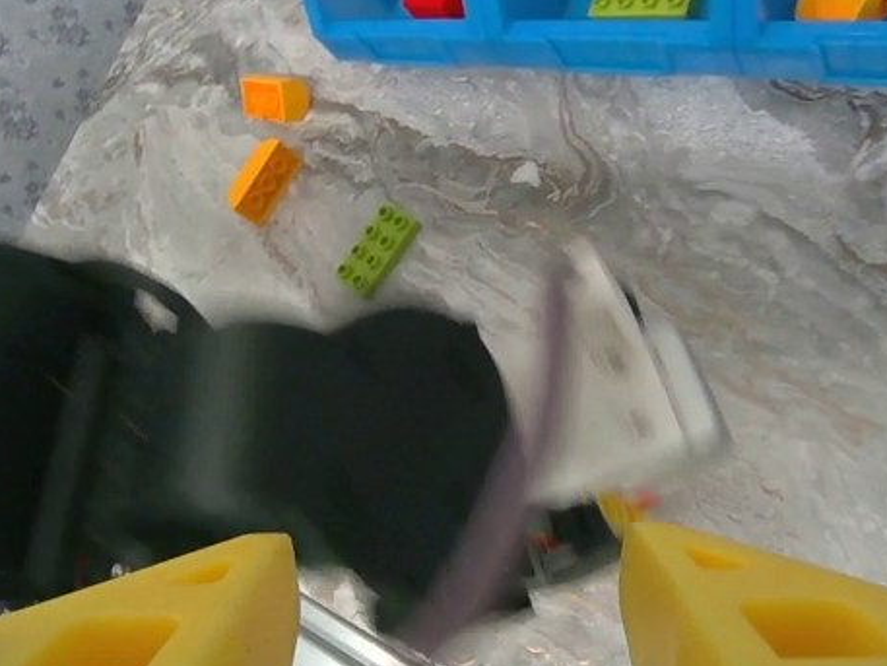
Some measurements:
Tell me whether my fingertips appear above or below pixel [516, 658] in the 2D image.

above

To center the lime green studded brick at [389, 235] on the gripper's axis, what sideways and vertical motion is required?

left 4.0 cm, then down 12.2 cm

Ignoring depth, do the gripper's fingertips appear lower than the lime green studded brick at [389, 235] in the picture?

yes

